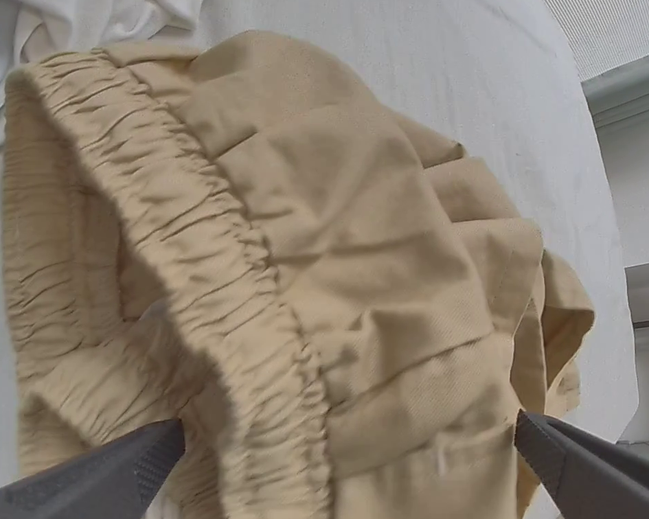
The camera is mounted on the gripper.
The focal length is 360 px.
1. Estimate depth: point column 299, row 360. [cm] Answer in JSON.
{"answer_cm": 8.3}
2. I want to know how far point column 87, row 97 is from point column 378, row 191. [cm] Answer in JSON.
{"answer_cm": 8.7}
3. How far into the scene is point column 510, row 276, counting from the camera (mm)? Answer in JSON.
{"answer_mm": 154}
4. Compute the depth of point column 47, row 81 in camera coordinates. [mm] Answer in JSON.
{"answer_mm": 74}
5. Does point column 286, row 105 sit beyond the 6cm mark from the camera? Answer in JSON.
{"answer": true}
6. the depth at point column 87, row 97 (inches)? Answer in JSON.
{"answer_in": 3.0}
